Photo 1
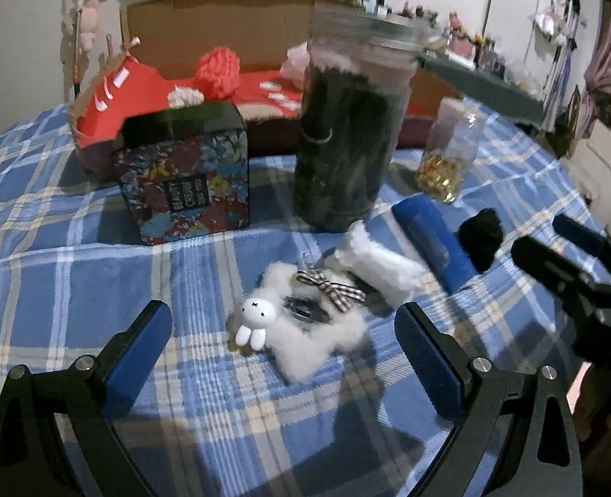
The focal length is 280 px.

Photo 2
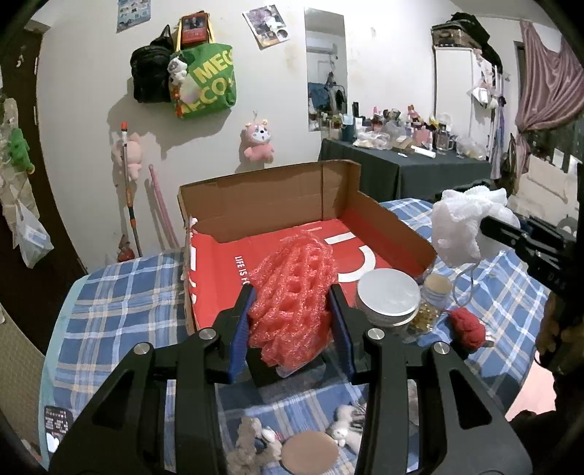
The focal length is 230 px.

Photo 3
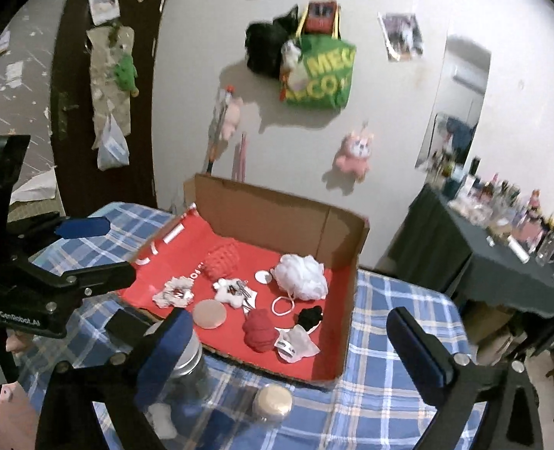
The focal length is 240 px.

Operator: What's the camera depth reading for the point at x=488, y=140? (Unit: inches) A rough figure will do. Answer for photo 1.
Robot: 13 in.
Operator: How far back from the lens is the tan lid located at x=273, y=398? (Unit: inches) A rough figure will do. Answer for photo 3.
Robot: 7 in.
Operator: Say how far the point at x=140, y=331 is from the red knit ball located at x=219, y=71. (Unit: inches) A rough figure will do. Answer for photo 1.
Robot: 11 in.
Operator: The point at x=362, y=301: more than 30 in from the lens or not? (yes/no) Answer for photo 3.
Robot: No.
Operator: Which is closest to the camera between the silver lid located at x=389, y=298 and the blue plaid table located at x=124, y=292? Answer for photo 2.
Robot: The silver lid.
